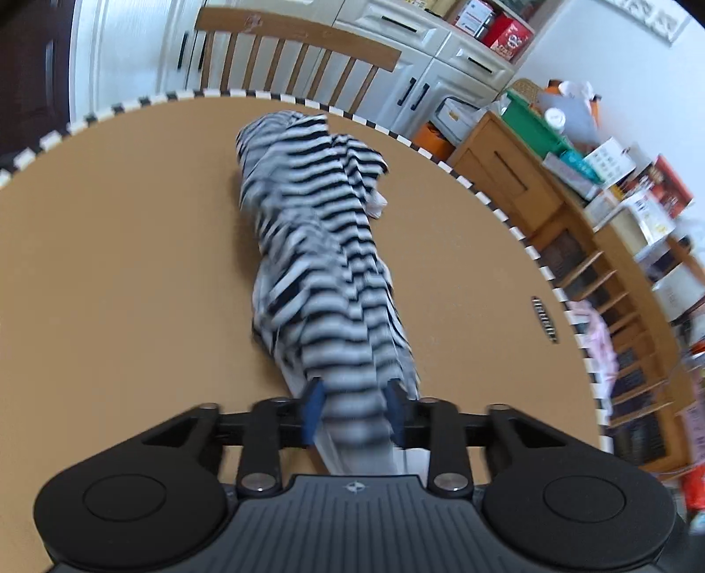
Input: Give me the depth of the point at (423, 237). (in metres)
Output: 0.391 m
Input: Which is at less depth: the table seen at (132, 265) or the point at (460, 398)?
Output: the table seen at (132, 265)
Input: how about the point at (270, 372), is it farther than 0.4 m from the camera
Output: no
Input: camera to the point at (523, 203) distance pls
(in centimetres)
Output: 83.0 cm
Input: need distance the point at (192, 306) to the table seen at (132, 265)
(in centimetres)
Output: 6.7 cm
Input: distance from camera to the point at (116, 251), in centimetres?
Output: 22.0 cm
